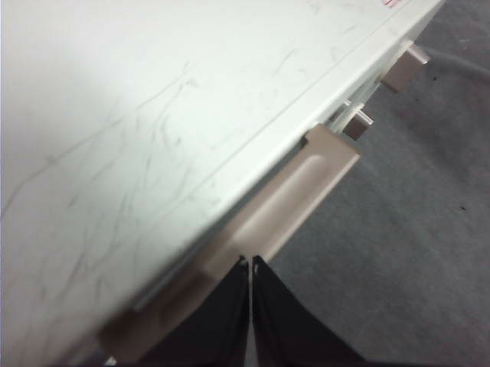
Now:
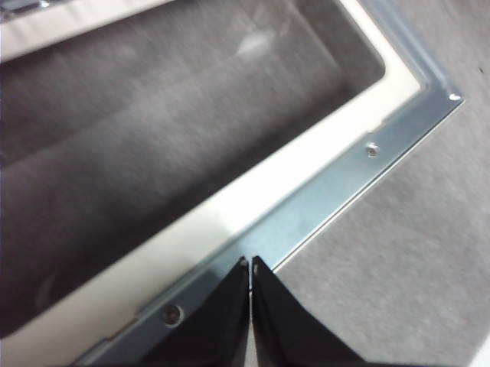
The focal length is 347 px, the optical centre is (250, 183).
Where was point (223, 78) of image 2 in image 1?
hidden
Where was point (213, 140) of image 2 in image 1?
hidden
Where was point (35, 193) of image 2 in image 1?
out of view
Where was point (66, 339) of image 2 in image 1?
out of view
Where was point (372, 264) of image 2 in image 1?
out of view
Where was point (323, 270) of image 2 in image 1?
out of view
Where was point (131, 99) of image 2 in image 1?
hidden
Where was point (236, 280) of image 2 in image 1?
on the gripper
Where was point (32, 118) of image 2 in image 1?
hidden
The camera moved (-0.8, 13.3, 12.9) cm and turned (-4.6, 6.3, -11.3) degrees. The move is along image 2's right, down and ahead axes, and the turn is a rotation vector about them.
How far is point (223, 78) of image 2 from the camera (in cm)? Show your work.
In image 1: hidden, so can't triangulate
Estimated depth ≈ 21.0 cm
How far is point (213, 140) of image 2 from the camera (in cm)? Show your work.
In image 1: hidden, so can't triangulate
Estimated depth ≈ 19.7 cm
